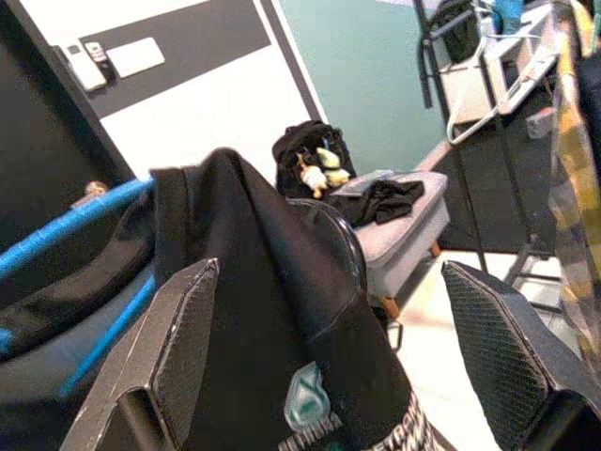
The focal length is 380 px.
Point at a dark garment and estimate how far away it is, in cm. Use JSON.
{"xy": [389, 199], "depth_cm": 115.3}
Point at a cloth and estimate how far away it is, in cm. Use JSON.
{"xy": [575, 196], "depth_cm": 51.4}
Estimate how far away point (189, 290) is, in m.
0.09
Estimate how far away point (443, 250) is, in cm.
141.9
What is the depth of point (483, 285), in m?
0.09
